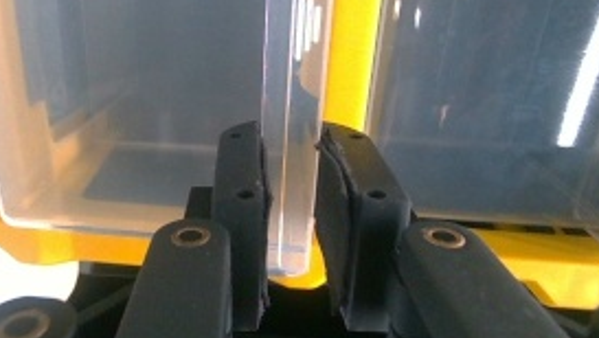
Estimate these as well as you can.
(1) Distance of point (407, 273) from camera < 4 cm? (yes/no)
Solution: no
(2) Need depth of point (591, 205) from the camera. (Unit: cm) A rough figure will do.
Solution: ~15 cm
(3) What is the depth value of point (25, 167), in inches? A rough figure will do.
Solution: ~5 in
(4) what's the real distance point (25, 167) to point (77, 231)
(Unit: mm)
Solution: ~24 mm
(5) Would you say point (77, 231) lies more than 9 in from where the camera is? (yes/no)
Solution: no
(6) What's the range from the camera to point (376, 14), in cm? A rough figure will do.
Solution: ~12 cm
